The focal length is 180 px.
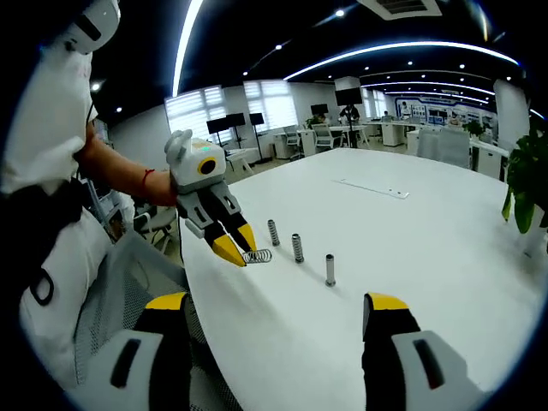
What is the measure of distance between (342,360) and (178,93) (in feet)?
17.401

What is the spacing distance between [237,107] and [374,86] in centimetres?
563.2

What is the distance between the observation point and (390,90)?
5.227 metres

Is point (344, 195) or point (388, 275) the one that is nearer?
point (388, 275)

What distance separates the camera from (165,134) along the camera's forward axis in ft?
11.796

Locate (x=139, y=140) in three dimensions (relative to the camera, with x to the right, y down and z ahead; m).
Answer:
(-3.449, -1.776, 3.258)

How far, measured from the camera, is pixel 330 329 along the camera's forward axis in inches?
7.72

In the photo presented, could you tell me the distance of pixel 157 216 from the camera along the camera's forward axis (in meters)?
1.887

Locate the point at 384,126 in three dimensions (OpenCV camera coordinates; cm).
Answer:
(326.3, -262.9, 437.7)

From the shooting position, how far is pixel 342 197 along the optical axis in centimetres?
53.3

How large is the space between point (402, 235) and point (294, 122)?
576.5 centimetres

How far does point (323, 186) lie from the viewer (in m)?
0.643

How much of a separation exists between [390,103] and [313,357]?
9.143m

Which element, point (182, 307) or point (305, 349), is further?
point (305, 349)

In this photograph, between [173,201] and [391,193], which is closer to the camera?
[173,201]

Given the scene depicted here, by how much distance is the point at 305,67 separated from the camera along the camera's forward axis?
12.420 feet

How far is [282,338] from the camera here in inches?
7.82
